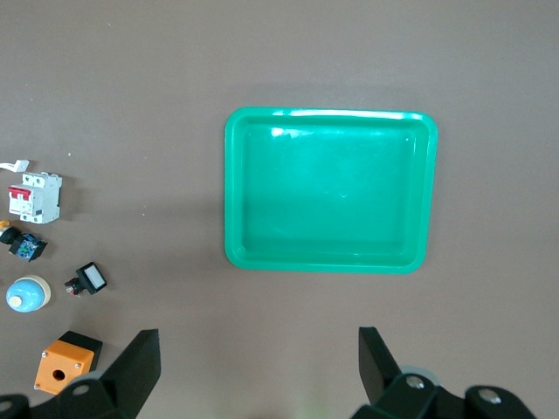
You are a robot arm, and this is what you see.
Vertically, in the gripper's view, how far is the green tray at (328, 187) from the jaws' center line?
A. 5.2 cm down
B. 5.2 cm up
B
Relative to my fingertips, how far to the side is the green tray?
A. 9.4 cm left
B. 9.4 cm right
B
